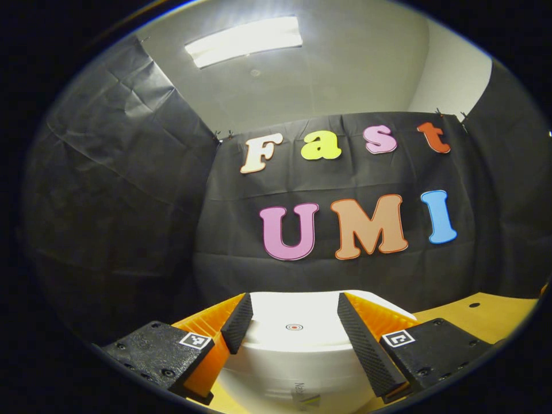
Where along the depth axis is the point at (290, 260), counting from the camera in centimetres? 79.8 centimetres
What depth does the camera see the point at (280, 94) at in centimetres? 169.2 centimetres
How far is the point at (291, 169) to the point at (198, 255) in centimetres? 76.1 centimetres
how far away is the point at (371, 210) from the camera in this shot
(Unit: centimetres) 73.3 centimetres
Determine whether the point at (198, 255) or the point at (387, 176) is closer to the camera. the point at (387, 176)
